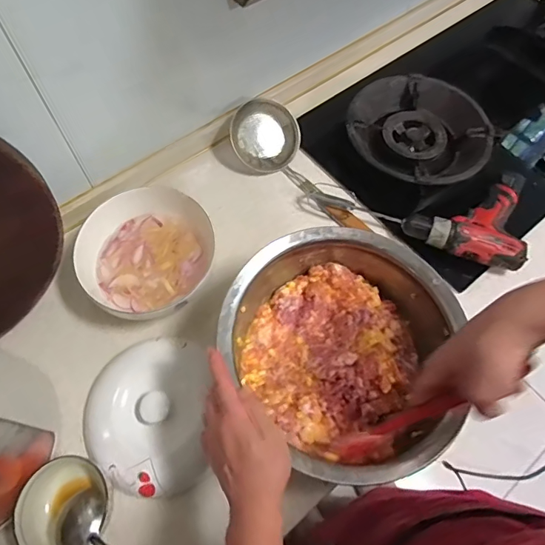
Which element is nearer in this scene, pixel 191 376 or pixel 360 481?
pixel 360 481

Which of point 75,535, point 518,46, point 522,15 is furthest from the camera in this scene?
point 522,15

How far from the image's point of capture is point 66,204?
69.6cm

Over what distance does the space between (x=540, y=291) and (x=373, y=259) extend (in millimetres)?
275

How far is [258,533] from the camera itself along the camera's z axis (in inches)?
15.74

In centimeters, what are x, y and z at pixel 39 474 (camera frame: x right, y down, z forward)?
(-28.3, 24.1, 55.0)

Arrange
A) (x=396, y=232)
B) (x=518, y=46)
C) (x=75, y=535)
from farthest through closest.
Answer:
(x=518, y=46) > (x=396, y=232) > (x=75, y=535)

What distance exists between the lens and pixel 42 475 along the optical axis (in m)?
0.55

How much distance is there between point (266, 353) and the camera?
0.60 m

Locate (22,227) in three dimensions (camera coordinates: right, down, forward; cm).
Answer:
(-32.1, -5.8, 54.3)

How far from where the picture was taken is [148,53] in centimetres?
60.6

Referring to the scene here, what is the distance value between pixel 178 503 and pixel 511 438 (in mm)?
909

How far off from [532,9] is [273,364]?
1.02 meters

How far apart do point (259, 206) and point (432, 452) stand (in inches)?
18.85

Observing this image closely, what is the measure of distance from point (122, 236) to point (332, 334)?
1.188 feet

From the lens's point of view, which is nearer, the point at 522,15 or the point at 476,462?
the point at 522,15

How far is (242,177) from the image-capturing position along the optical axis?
786mm

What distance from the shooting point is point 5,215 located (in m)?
0.52

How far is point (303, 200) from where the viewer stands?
762mm

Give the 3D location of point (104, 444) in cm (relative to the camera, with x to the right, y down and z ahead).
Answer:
(-21.9, 21.9, 58.4)

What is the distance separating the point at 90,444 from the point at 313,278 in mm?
367

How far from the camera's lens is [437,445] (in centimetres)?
45.7
